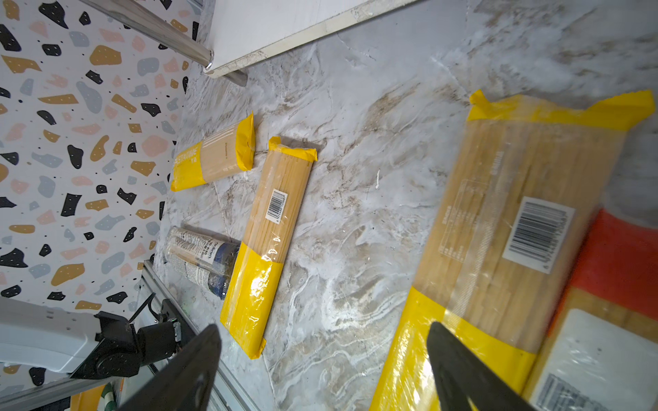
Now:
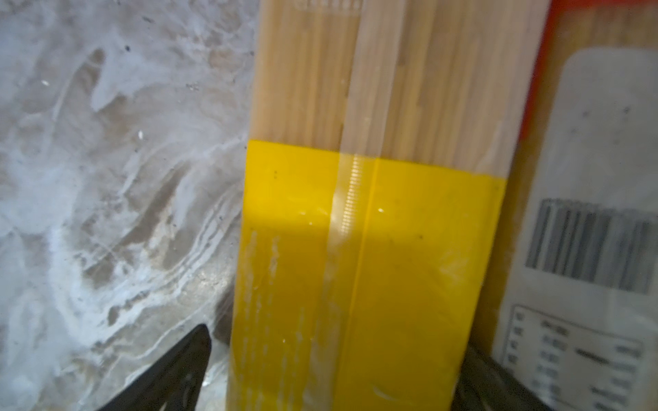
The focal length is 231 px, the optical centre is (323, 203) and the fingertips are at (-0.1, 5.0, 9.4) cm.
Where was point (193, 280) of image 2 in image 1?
[372, 324]
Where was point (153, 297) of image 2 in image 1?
[354, 322]
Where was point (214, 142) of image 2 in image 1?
[395, 272]
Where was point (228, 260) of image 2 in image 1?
[388, 323]
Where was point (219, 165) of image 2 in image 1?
[395, 281]
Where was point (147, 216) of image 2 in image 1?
[362, 289]
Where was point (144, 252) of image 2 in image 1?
[357, 303]
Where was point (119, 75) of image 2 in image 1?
[367, 236]
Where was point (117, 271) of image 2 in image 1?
[345, 305]
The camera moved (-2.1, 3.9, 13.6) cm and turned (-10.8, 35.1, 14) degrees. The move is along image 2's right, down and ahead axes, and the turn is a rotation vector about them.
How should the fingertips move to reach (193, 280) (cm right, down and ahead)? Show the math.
Match in image 1: (372, 324)
Lens distortion: small, but non-square pixels can throw off triangulation
Depth ≈ 9.7 cm
Right of the camera ≈ -5.5 cm
Down from the camera ≈ 3.0 cm
From the fingertips = (right, down, depth) - fingertips = (-5.5, 3.0, 9.7) - (-0.1, 5.0, 9.4) = (-5.4, -2.0, 0.3) cm
Between the fingers? no
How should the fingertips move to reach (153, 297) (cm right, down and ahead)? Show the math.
Match in image 1: (354, 322)
Lens distortion: small
With the camera's turn undone = (354, 322) rotated by (10.8, -35.1, -14) degrees = (232, 284)
Parallax in x = 232 - 153 = 79 px
Pixels from centre = 232 - 323 = -91 px
Depth = (focal length * move right - pixels from centre * move ahead) / parallax = (231 * (-2.1) - (-91) * 13.6) / 79 = (-485.1 - (-1237.6)) / 79 = 752.5 / 79 = 9.5 cm
Right of the camera ≈ -7.0 cm
Down from the camera ≈ 3.6 cm
From the fingertips = (right, down, depth) - fingertips = (-7.0, 3.6, 9.5) - (-0.1, 5.0, 9.4) = (-6.9, -1.4, 0.1) cm
Between the fingers? no
